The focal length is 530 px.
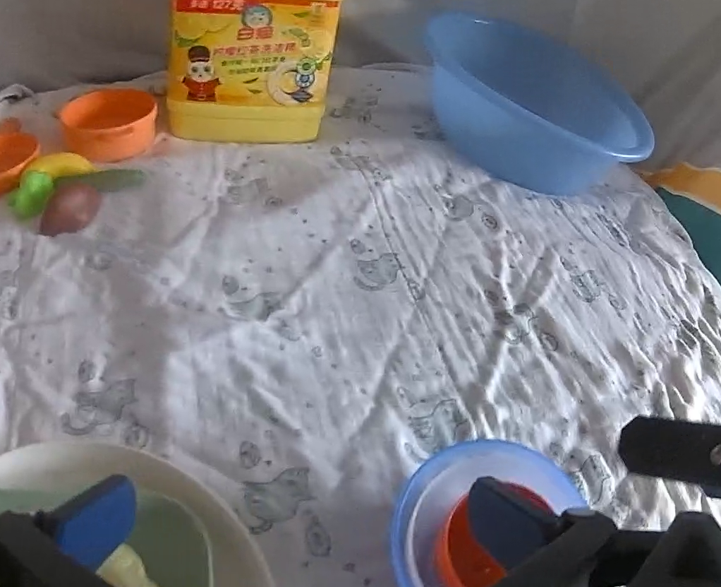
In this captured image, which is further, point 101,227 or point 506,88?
point 506,88

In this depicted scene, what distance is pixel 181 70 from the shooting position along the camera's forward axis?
41.8cm

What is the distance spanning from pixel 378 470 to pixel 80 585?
0.718ft

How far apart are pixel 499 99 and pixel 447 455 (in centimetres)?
32.8

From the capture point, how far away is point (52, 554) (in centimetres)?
6.8

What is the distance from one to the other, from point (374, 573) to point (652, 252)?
17.50 inches

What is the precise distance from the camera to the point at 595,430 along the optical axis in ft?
1.039

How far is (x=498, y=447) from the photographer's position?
0.241m

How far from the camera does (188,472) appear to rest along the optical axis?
0.241 metres

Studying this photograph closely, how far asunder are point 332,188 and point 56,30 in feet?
1.273

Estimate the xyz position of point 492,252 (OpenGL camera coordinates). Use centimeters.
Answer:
(11.0, 3.5, -42.8)

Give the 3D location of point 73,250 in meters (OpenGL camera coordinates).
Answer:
(-0.204, 0.035, -0.336)

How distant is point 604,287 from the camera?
0.433 m

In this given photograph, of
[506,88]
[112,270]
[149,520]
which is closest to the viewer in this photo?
[149,520]

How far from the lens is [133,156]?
427 mm

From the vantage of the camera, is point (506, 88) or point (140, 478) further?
point (506, 88)

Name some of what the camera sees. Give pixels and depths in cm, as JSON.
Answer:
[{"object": "round white plate", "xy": [237, 561], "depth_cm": 19.9}, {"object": "pale green plate", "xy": [182, 536], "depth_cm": 20.4}]

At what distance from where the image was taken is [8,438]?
0.751 feet
